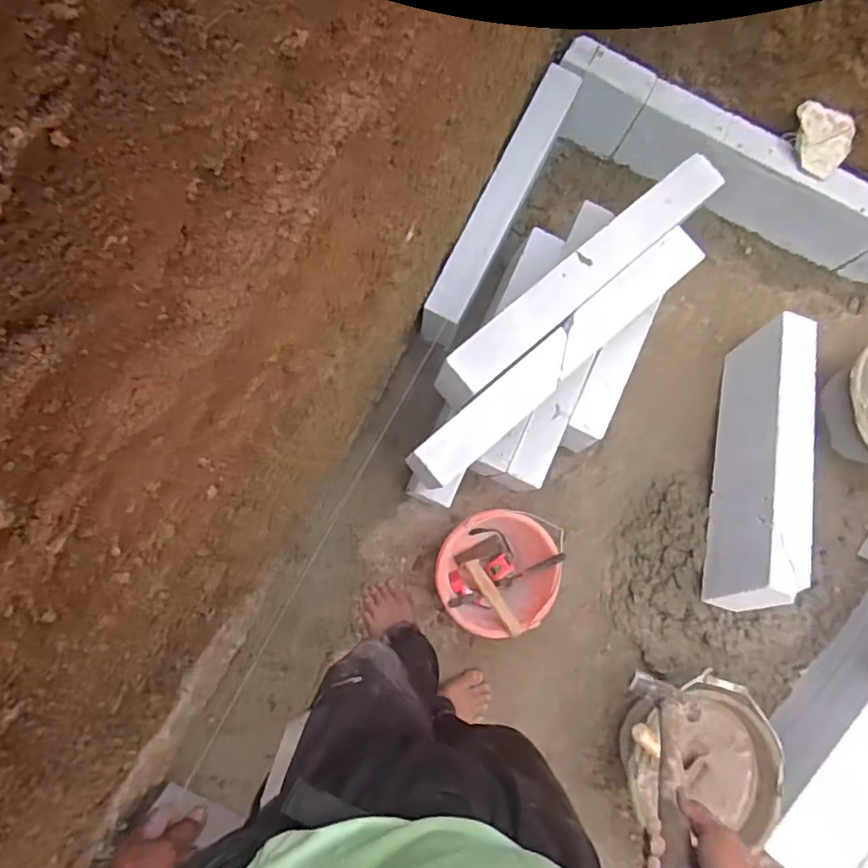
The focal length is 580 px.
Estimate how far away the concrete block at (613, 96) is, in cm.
131.3
